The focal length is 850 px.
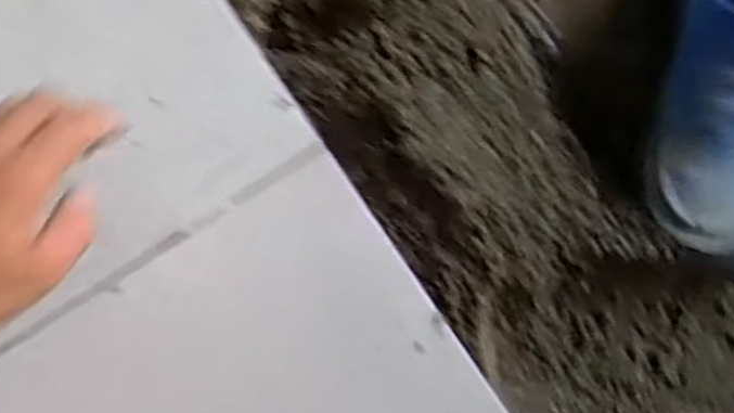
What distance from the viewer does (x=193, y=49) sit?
1.619ft

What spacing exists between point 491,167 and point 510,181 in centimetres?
1.4

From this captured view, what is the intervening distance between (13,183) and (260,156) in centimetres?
14.9

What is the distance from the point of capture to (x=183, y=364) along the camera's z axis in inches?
18.60

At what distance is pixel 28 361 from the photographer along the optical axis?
0.471 meters

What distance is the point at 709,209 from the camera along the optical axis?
52.7cm

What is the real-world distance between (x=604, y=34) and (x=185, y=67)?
30.1cm

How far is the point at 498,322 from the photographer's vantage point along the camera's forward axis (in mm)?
507

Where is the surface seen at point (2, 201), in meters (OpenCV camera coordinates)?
(-0.168, -0.003, 0.382)

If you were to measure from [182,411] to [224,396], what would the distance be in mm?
25

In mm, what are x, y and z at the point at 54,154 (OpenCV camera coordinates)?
(-151, -25, 401)

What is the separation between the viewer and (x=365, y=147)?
0.505 metres

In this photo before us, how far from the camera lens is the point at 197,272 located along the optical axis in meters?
0.482

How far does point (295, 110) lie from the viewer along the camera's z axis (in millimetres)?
502

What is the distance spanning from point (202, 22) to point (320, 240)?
14.8 cm

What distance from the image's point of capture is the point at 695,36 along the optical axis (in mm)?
558

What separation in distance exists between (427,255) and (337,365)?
8.1 cm

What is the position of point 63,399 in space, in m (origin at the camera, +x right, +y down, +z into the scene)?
(-0.170, 0.107, 0.469)
